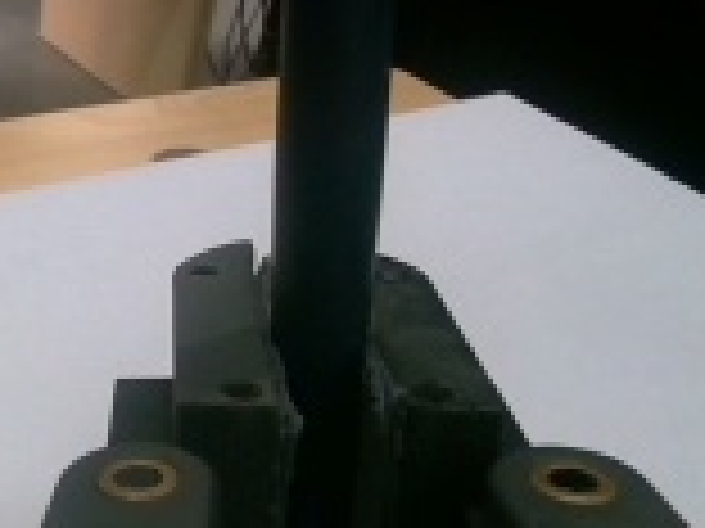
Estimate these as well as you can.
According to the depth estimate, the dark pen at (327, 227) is 3.4 in from the camera.
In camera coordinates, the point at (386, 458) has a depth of 3.3 in.
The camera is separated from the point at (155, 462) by 2.9 in.
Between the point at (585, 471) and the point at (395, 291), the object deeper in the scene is the point at (395, 291).
